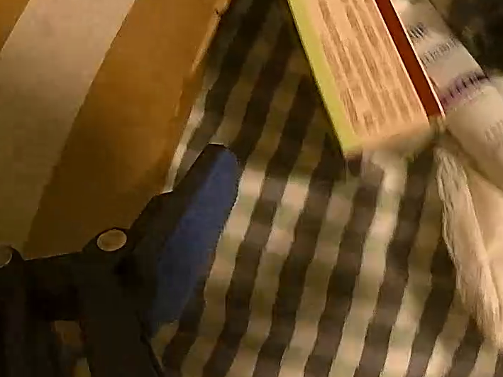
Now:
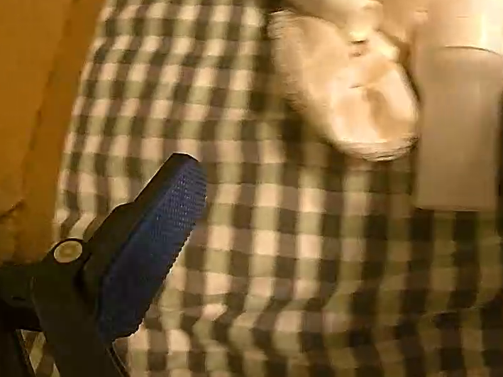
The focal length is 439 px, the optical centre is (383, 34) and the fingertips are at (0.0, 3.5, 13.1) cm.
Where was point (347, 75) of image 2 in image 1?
out of view
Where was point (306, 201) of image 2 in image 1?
[432, 366]
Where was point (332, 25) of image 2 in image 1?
out of view
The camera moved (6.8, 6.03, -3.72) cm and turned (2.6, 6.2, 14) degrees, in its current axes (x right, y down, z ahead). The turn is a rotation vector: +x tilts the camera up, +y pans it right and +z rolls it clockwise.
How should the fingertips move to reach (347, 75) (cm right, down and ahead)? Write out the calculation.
Match in image 1: out of view, so can't triangulate
Depth by eye ~ 17.0 cm
Right of the camera = (x - centre x) * depth / focal length = (347 - 383) * 17.0 / 439 = -1.4 cm
Down from the camera = (y - centre y) * depth / focal length = (75 - 34) * 17.0 / 439 = 1.6 cm
From the fingertips = (right, down, depth) - fingertips = (-1.4, 1.6, 17.0) - (0.0, 3.5, 13.1) = (-1.4, -1.9, 3.9) cm
If I closed now, would that point be between the fingertips? no
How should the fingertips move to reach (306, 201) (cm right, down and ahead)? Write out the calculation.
Match in image 1: (432, 366)
Lens distortion: too large to triangulate
Depth by eye ~ 16.5 cm
Right of the camera ~ -3.1 cm
Down from the camera ~ 6.7 cm
From the fingertips = (right, down, depth) - fingertips = (-3.1, 6.7, 16.5) - (0.0, 3.5, 13.1) = (-3.1, 3.2, 3.4) cm
If I closed now, would that point be between the fingertips? no
